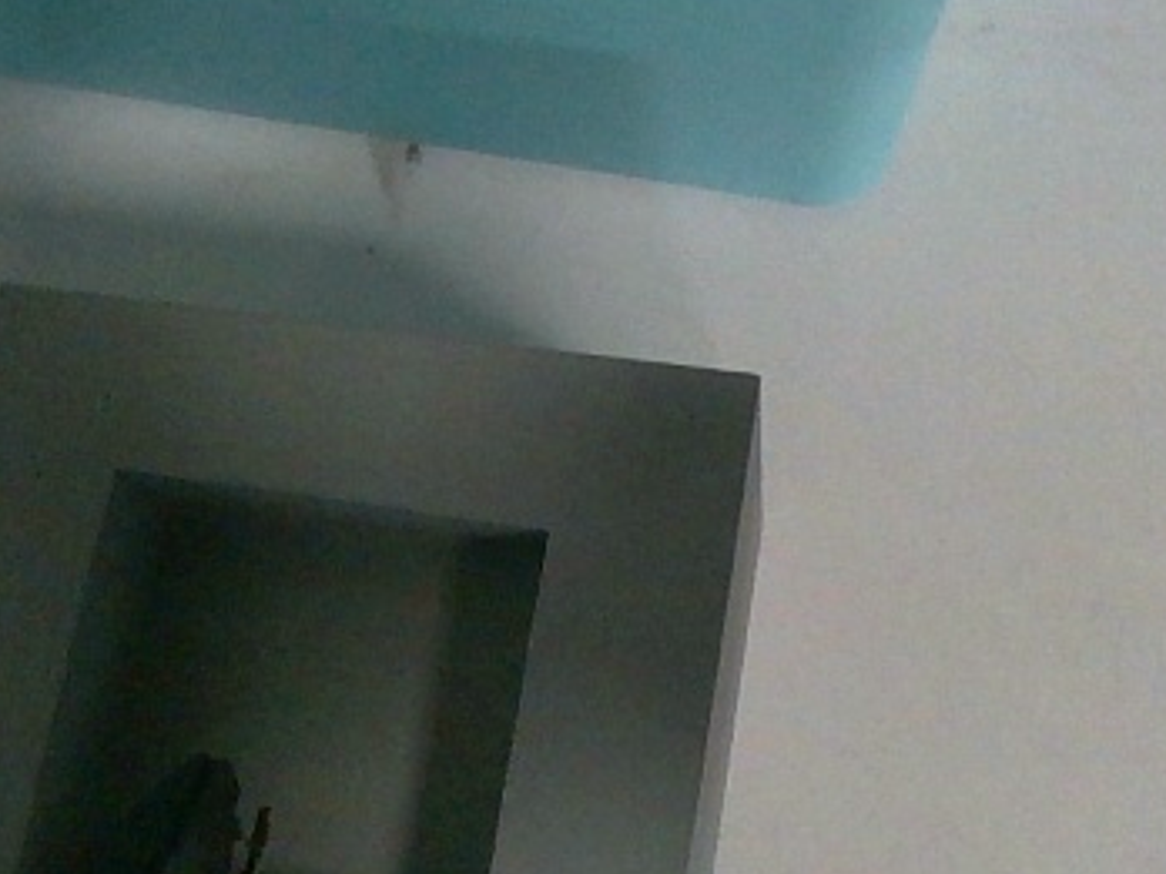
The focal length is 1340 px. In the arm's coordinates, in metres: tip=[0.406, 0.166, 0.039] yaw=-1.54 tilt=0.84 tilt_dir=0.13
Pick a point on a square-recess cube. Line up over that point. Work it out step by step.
Square-recess cube: pixel (598, 721)
Spot straight below the gripper: (732, 803)
Offset right in the image ≈ -0.014 m
Offset up in the image ≈ 0.008 m
Image right, in the arm's axes = (cos(yaw), sin(yaw)) = (cos(-1.54), sin(-1.54)) = (0.031, -1.000)
Image up, in the arm's axes = (-sin(yaw), cos(yaw)) = (1.000, 0.031)
Move = offset right · image right + offset up · image up = -0.014 · (0.031, -1.000) + 0.008 · (1.000, 0.031) = (0.008, 0.014) m
New position = tip + move = (0.406, 0.166) + (0.008, 0.014) = (0.414, 0.180) m
Distance to move = √(0.008² + 0.014²) = 0.016 m
Lined up before the move (within 0.02 m)? 0.016 < 0.02, so yes
